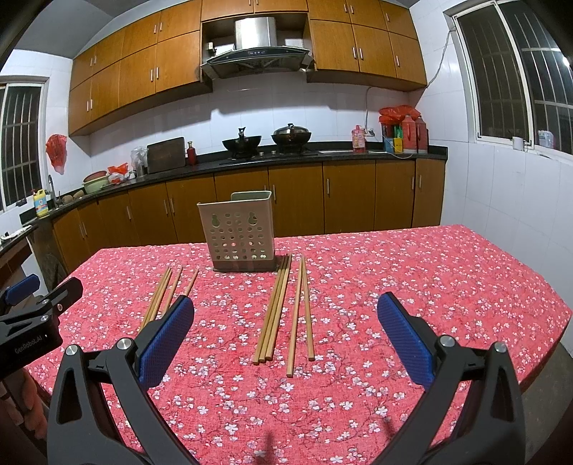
Operator: What is the distance between the camera and the beige perforated utensil holder at (238, 233)?
Robot: 391 mm.
Operator: Tell me how far into the scene the spot at pixel (227, 374) sits, measured from the camera.
Robot: 210 mm.
Operator: What's the distance from my viewpoint to the spot at pixel (256, 202)?
Robot: 364 mm.
